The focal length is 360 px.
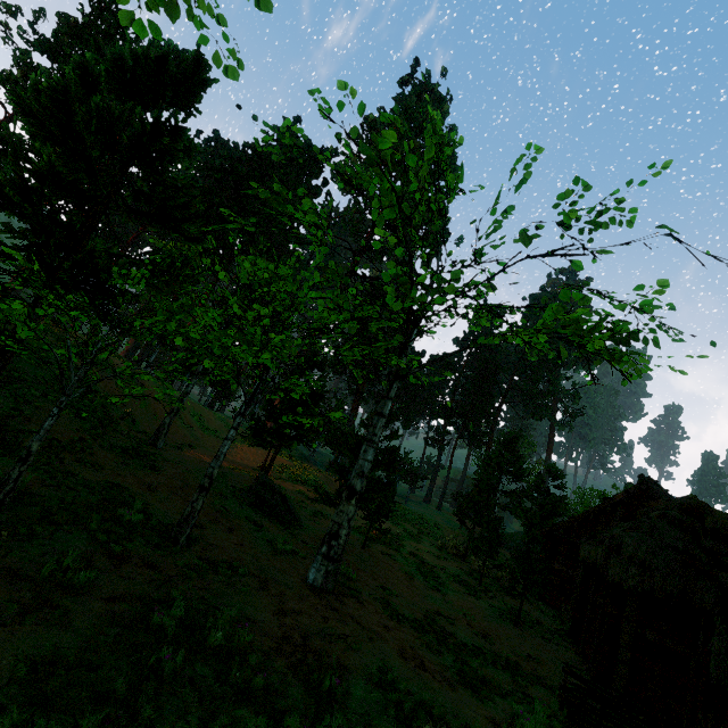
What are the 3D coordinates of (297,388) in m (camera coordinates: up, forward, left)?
(-0.70, 10.45, 1.91)

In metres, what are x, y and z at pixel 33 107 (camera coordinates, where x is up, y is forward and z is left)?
(6.85, 9.72, 8.82)

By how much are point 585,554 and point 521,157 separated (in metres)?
14.4

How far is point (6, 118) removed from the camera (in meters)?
25.9

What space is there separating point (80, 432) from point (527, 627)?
1906 centimetres

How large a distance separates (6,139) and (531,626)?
24.1m

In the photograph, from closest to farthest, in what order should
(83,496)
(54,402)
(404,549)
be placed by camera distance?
(83,496) → (54,402) → (404,549)

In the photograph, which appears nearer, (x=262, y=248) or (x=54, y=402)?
(x=54, y=402)

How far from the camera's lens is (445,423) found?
5988cm

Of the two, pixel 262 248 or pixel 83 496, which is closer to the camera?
pixel 83 496

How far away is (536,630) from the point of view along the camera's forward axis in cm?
1475

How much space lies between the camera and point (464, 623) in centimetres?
1267

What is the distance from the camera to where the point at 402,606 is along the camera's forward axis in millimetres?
11609

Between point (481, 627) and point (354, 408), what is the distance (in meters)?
31.4

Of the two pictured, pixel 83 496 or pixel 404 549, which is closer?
pixel 83 496

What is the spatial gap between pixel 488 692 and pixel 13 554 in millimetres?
9138

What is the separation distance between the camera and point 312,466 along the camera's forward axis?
3728 centimetres

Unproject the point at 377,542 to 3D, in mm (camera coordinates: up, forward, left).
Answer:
(-9499, 19422, -698)

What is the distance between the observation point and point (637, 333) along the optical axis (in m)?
8.77

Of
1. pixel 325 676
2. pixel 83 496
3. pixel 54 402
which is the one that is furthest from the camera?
pixel 54 402

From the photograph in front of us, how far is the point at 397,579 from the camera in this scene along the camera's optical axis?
47.8 feet

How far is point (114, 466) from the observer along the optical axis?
1220cm

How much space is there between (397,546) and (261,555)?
41.3ft
